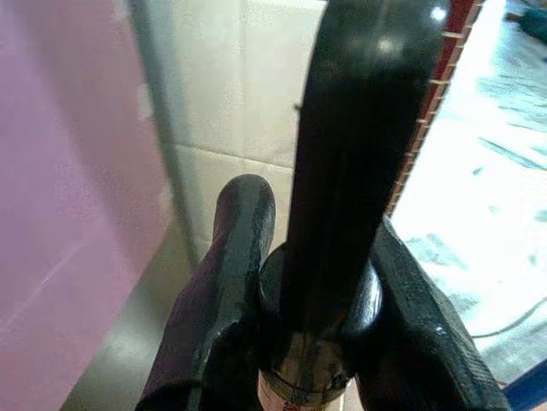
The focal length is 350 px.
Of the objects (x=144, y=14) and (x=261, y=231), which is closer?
(x=261, y=231)

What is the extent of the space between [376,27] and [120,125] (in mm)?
340

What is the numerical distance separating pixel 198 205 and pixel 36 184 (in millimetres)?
412

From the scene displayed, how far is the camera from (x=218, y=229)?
0.081 metres

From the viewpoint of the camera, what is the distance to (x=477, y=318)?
924 mm

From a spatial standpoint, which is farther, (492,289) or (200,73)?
(492,289)

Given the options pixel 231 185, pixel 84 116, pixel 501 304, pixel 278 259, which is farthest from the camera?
pixel 501 304

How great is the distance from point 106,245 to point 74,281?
49 mm

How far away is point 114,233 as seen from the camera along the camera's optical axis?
36.3 centimetres

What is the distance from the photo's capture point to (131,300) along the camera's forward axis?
426mm

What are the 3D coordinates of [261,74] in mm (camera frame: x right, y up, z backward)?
(-19, 167, -445)

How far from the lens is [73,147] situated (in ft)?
0.939

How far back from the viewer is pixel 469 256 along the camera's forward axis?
42.02 inches

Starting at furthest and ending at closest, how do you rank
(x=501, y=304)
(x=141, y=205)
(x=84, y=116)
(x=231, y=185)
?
(x=501, y=304)
(x=141, y=205)
(x=84, y=116)
(x=231, y=185)

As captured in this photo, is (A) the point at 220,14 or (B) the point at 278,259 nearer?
(B) the point at 278,259

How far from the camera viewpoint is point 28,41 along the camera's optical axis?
0.231 m

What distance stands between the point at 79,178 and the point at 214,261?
283 millimetres

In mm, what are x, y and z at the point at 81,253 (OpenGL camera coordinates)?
(-178, -44, -318)

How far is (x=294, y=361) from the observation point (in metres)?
0.067

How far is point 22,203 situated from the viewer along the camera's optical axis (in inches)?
9.71

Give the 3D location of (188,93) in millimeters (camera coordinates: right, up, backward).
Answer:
(-126, 159, -498)

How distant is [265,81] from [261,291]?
0.425 m

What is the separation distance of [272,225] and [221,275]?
0.090 ft
